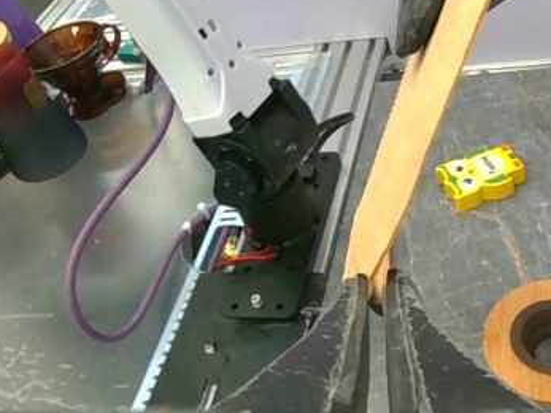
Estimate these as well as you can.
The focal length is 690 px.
[request] Estimate depth: the spot at pixel (278, 231). Tell me briefly.
[reply] Somewhere near 591 mm.
[request] Now find how far the spot at pixel (520, 191) is from the spot at pixel (550, 248). Tell me briefly.
[reply] About 73 mm apart.
[request] Could you estimate how far the spot at pixel (184, 378) is from the camera? Answer in a sentence.
[reply] I'd estimate 555 mm.
[request] Quick one: the spot at pixel (148, 297) or the spot at pixel (550, 248), which is farther out from the camera? Answer in a sentence.
[reply] The spot at pixel (148, 297) is the farther one.
[request] Which of these two is further from the camera: the spot at pixel (520, 191), the spot at pixel (435, 405)? Answer in a sentence.
[reply] The spot at pixel (520, 191) is the farther one.
[request] Determine whether the spot at pixel (250, 320) is positioned at a distance of less than 800 mm from the camera.
[reply] Yes.
[request] Estimate the real-world distance between the spot at pixel (435, 405) and the spot at pixel (278, 231). Tell me briefly.
[reply] Looks like 515 mm.
